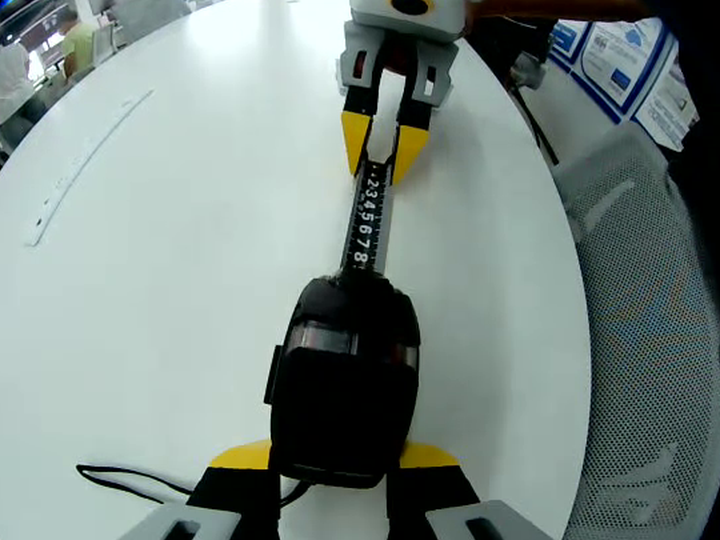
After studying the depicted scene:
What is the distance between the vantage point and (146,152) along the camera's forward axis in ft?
0.762

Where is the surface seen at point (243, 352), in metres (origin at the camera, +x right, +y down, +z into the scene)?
(-0.071, 0.049, 0.156)

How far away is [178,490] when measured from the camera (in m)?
0.107

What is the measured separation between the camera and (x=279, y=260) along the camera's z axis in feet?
0.609

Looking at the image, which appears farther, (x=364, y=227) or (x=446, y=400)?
(x=364, y=227)

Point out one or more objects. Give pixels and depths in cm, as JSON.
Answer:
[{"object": "blade", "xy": [364, 220], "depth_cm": 20.2}, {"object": "case", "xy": [342, 380], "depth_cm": 7.3}]

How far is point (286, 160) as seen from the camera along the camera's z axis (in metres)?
0.230

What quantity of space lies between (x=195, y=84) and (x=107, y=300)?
34.5 cm

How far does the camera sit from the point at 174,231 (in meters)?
0.189

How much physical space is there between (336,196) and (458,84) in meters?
0.324

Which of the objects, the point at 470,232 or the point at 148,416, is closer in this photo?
the point at 148,416

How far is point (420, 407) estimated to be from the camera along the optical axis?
0.153 metres

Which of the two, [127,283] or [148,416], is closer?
[148,416]

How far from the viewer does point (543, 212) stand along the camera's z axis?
243 millimetres

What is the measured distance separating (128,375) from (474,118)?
1.444ft

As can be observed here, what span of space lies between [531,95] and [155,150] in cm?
317.4

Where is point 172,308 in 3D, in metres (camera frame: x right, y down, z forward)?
(-0.128, 0.023, 0.162)

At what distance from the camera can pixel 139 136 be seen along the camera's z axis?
24.7 centimetres
